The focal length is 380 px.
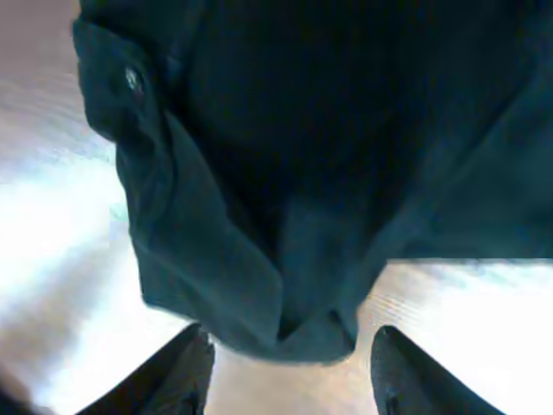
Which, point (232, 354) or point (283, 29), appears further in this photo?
point (232, 354)

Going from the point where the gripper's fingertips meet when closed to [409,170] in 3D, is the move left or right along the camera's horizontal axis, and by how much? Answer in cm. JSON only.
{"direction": "right", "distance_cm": 5.3}

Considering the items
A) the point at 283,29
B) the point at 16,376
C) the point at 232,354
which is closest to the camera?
the point at 283,29

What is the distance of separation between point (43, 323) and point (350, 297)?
0.960 ft

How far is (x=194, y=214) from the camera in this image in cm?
18.5

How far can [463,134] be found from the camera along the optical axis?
0.146m

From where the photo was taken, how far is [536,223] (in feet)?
0.482

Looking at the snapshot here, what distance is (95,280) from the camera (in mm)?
288

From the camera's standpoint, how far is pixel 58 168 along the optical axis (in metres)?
0.270

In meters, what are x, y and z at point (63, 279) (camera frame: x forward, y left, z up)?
(0.305, 0.170, -0.058)

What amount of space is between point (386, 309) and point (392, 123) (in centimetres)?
9.5

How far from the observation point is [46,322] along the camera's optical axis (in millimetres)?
333

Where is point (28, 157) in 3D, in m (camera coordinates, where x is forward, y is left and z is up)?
(0.282, 0.184, 0.037)

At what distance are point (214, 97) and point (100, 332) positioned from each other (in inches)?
8.81

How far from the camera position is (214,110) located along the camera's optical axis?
0.607 ft

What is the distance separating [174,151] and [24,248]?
212 millimetres

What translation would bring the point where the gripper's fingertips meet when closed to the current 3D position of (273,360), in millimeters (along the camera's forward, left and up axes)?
(122, 5, -54)

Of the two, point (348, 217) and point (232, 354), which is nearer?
point (348, 217)

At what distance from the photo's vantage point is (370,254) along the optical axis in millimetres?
171

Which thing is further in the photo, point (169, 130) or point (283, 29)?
point (169, 130)

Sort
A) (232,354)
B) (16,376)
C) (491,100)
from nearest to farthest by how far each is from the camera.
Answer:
1. (491,100)
2. (232,354)
3. (16,376)

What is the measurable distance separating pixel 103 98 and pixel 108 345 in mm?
201

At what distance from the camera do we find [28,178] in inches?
11.34

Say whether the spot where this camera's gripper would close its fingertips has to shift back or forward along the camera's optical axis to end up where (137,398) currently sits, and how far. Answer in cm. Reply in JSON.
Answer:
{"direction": "back", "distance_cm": 3.6}

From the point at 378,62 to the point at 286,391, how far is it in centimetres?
19.9

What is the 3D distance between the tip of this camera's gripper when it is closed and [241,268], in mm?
87

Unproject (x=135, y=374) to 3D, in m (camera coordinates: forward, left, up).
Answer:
(0.067, 0.025, -0.029)
